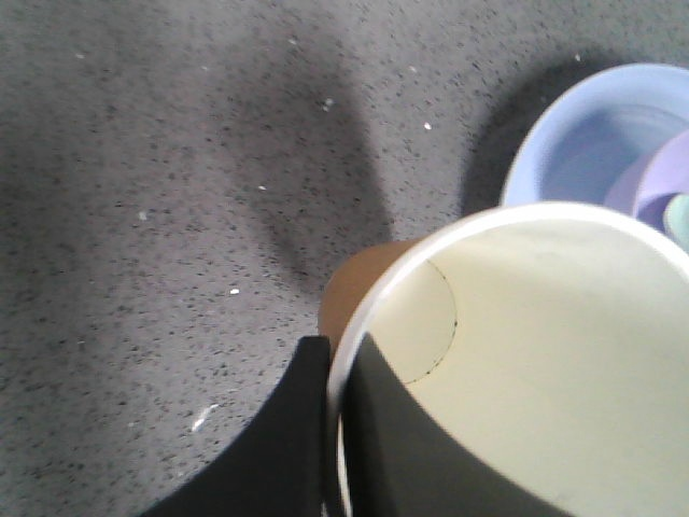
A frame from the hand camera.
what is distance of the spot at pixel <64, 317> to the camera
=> Approx. 23.8 centimetres.
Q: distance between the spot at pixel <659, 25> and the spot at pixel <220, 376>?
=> Approx. 35.2 centimetres.
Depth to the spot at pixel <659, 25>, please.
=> Approx. 35.1 centimetres.
